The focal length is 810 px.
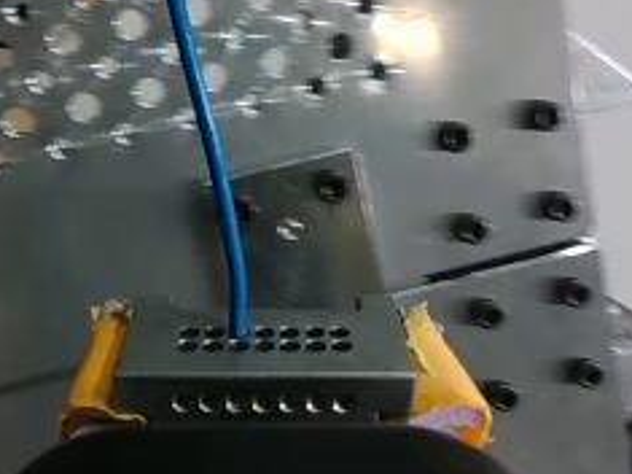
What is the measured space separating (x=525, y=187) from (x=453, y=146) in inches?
1.13

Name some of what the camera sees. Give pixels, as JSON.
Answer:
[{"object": "grey connector", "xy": [267, 364]}, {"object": "blue cable", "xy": [203, 84]}]

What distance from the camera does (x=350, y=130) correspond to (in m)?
0.253

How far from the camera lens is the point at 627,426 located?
34.4cm

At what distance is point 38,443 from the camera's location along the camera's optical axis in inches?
10.11

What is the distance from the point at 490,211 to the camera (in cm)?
26.8

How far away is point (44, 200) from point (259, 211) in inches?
2.58

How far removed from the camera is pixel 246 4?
23.8 cm

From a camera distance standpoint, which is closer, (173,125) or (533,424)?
(173,125)

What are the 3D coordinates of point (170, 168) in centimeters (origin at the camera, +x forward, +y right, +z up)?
(24.5, -4.4, 2.1)

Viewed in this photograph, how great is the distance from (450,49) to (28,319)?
0.155 metres

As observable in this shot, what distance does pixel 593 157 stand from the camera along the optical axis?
31.5cm

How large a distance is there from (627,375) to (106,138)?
20.7 cm

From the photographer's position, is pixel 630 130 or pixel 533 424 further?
pixel 630 130

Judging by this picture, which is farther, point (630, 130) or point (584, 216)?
point (630, 130)

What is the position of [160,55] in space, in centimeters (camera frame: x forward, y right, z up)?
(23.7, -4.6, 5.4)

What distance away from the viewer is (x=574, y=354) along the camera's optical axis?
0.286 metres

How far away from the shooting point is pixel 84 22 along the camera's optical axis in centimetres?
23.0
